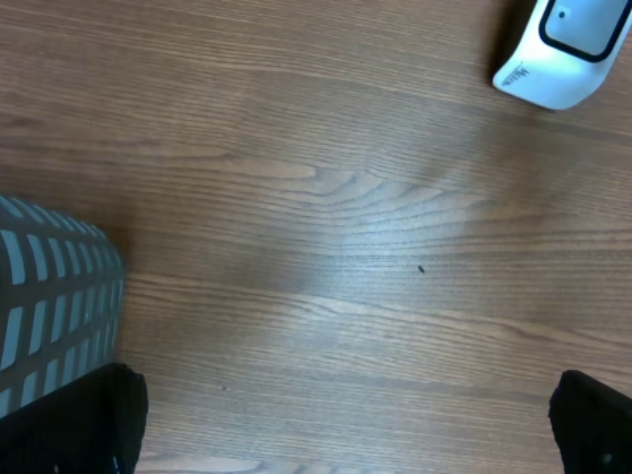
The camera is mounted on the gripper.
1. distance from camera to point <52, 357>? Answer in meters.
0.242 meters
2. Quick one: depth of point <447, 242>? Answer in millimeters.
420 millimeters
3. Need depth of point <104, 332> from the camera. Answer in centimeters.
34.7 centimeters
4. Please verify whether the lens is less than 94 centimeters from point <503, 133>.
yes
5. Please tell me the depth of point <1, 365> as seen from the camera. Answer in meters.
0.190 meters
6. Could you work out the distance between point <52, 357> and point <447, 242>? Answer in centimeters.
33.3 centimeters
